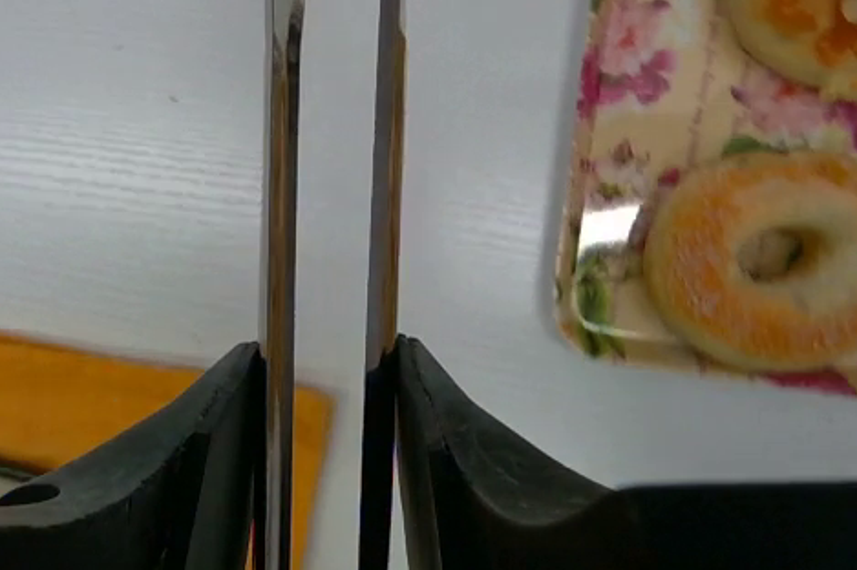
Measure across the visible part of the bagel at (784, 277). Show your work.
True span: about 8.1 cm
Opposite edges: (784, 154), (784, 371)
Span in pixels = 371 - 154 = 217 px
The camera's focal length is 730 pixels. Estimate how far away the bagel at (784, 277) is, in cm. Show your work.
Depth = focal length * true span / span in pixels = 730 * 8.1 / 217 = 27.2 cm
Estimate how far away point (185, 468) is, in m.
0.08
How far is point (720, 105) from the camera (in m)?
0.29
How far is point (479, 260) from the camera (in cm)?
30.4
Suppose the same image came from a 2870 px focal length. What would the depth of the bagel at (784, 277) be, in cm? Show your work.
Depth = focal length * true span / span in pixels = 2870 * 8.1 / 217 = 107.1 cm
